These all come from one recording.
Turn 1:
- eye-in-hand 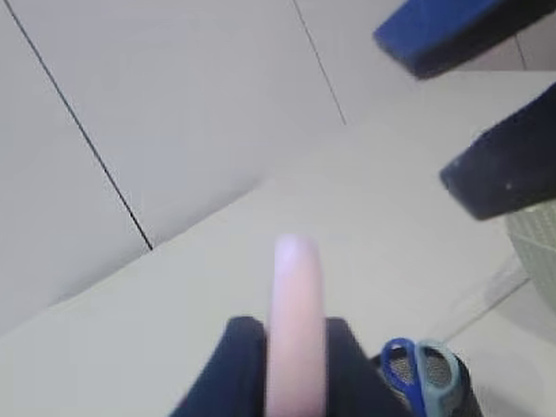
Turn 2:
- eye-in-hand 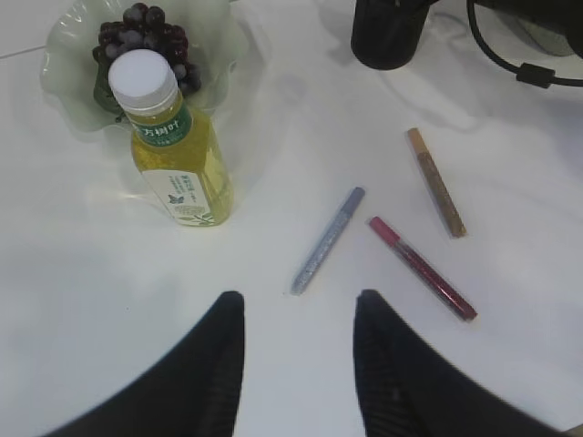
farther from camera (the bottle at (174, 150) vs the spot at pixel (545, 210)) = spot at pixel (545, 210)
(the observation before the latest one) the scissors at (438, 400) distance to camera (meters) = 0.398
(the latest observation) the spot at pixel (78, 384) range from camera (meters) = 0.406
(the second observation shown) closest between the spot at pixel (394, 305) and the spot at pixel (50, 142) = spot at pixel (394, 305)
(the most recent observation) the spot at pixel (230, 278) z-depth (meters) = 0.441
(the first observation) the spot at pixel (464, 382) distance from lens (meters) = 0.383
